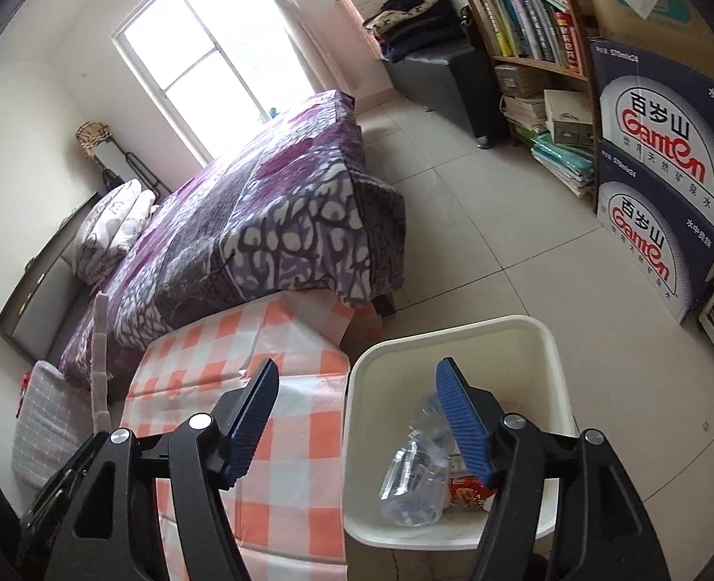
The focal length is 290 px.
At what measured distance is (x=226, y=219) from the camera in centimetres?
62.0

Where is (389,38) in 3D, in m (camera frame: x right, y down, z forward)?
(0.175, -1.352, 1.143)

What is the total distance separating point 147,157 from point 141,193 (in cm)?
82.4

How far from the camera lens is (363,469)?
10.78 inches

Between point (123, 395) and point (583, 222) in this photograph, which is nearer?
point (583, 222)

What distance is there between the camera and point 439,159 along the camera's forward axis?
107.6cm

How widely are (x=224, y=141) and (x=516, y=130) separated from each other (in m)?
2.440

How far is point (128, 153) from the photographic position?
1.974 metres

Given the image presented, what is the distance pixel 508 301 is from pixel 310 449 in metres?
0.501

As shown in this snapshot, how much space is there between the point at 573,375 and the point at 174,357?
2.608 feet

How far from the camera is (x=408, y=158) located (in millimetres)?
1204

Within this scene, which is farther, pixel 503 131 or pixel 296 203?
pixel 503 131

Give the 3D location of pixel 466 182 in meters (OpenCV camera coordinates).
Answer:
(0.371, -0.366, 0.907)

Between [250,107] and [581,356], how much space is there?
2.739 m

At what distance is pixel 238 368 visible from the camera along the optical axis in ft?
1.363

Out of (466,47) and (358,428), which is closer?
(358,428)

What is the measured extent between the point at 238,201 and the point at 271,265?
260 millimetres

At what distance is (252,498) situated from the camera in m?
0.274

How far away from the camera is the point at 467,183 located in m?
0.904

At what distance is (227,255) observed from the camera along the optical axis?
1.769 feet

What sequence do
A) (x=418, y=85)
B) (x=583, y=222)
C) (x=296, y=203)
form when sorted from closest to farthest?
1. (x=296, y=203)
2. (x=583, y=222)
3. (x=418, y=85)

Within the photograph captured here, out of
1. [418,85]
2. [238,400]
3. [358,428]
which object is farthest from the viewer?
[418,85]

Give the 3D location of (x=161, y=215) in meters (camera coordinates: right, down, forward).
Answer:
(-1.251, -0.479, 1.537)
